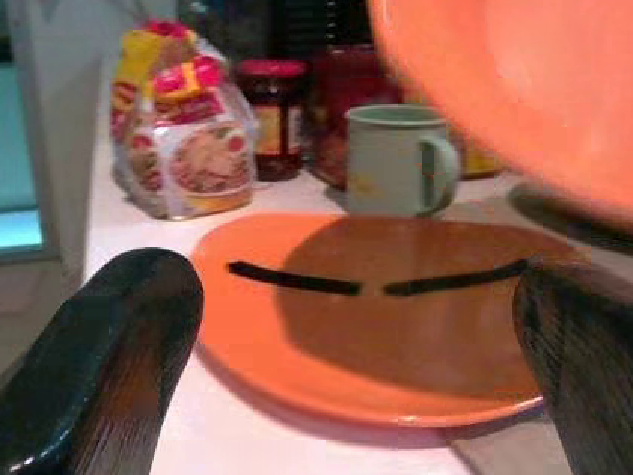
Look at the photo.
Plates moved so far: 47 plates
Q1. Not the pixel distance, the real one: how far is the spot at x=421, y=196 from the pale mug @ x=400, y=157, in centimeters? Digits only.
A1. 3.2

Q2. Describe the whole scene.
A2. An orange plate with two dark strips across it sits on a pale counter, between two dark gripper fingers. Behind it are a pale mug, some jars and a plastic-wrapped food package. Another orange, dish-like object fills the upper right corner.

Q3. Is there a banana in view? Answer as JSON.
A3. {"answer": "no"}

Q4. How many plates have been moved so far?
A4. 47 plates have been moved so far.

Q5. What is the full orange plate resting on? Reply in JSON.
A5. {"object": "orange plate", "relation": "on", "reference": "white counter"}

